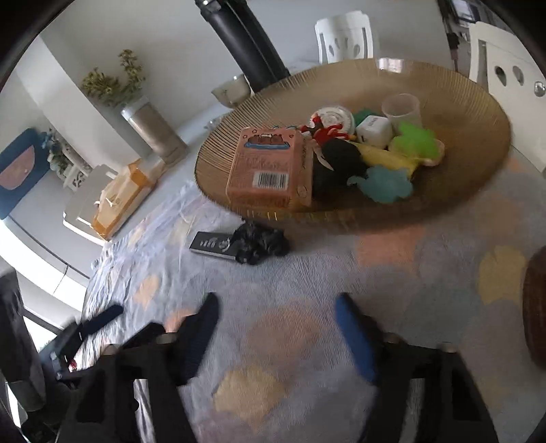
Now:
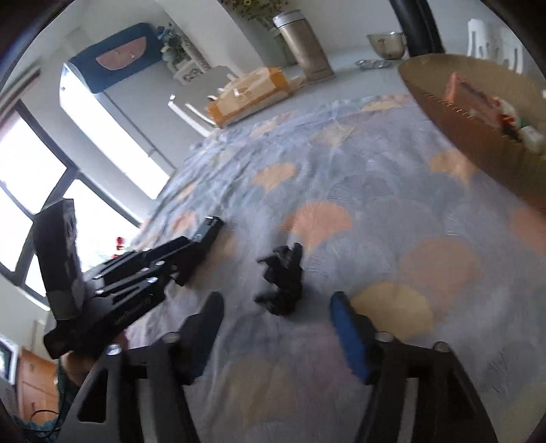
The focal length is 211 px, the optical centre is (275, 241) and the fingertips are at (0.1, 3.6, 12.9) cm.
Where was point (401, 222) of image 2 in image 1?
[235, 309]
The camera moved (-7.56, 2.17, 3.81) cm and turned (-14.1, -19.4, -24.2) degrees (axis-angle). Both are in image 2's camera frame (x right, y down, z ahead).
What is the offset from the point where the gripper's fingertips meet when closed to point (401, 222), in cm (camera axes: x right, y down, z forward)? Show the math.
Match in image 1: (235, 309)
Lens distortion: too large to triangulate
Depth ~ 12.8 cm
Right of the camera ~ 8.8 cm
Down from the camera ~ -1.4 cm
Offset = (right, down, depth) - fingertips = (8.8, -1.4, 12.8) - (0.1, 3.6, 12.9) = (8.7, -5.0, -0.1) cm
If I closed now, would that point be between the fingertips? no
